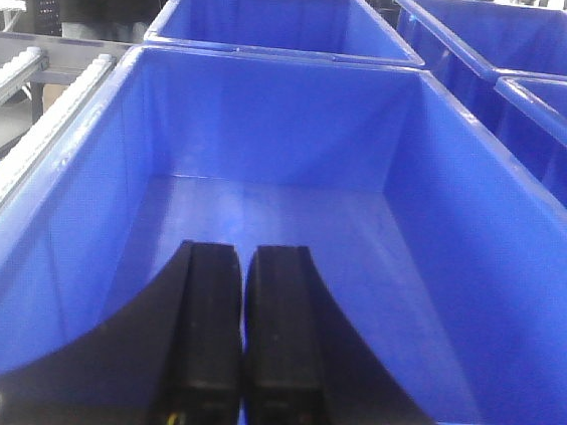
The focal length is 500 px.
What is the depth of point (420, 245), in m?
0.517
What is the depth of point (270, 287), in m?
0.096
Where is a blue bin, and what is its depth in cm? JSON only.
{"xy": [223, 15], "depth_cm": 99.5}
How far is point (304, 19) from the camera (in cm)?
98.8
